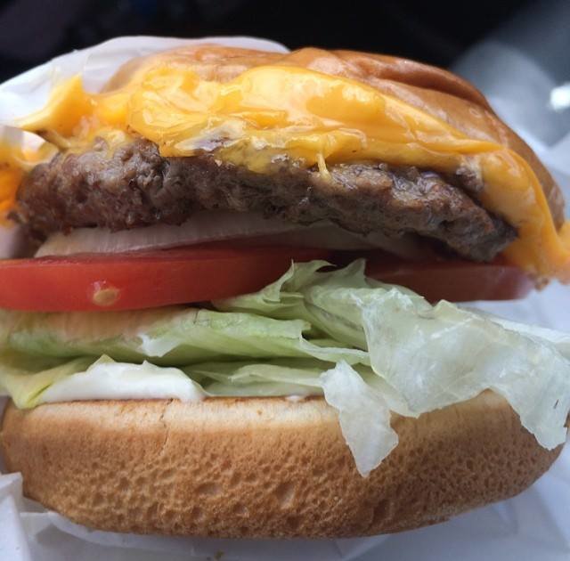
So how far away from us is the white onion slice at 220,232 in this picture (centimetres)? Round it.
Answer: The white onion slice at 220,232 appears at a camera distance of 22 centimetres.
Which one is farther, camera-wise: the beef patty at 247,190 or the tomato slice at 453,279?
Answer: Comparing how far the beef patty at 247,190 and the tomato slice at 453,279 are from the camera, the farther is the tomato slice.
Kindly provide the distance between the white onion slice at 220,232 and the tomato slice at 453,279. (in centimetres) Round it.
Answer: The direct distance between the white onion slice at 220,232 and the tomato slice at 453,279 works out to 5 centimetres.
